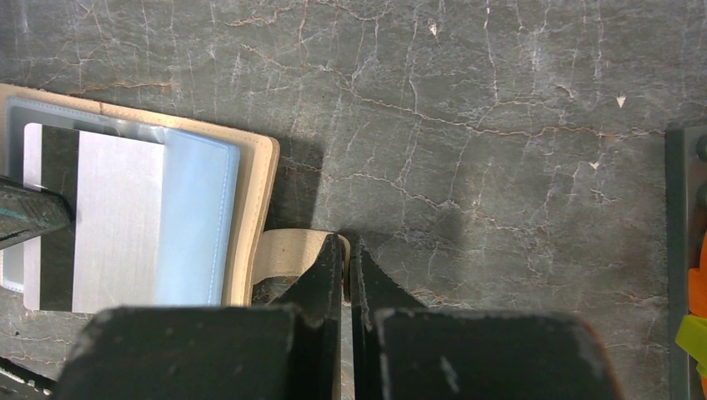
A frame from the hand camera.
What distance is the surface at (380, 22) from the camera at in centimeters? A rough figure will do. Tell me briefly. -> Around 14 centimeters.
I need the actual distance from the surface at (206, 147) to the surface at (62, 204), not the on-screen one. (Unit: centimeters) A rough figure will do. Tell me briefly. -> approx 8 centimeters
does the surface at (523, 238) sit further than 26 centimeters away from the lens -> No
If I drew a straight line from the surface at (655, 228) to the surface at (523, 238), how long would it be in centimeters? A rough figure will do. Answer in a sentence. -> My estimate is 5 centimeters.
